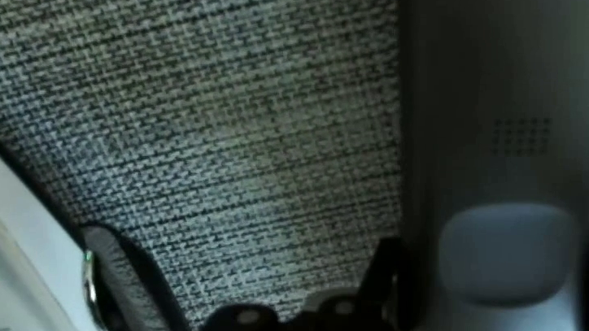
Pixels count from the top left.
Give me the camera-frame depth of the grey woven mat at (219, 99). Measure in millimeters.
155 millimeters
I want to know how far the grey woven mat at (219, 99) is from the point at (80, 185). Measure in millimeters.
46 millimeters
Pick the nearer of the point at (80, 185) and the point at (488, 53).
the point at (488, 53)
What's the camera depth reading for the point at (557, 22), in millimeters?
106 millimeters
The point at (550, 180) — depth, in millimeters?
121 millimeters
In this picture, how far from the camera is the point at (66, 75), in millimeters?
157 millimeters
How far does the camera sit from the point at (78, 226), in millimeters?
173 millimeters
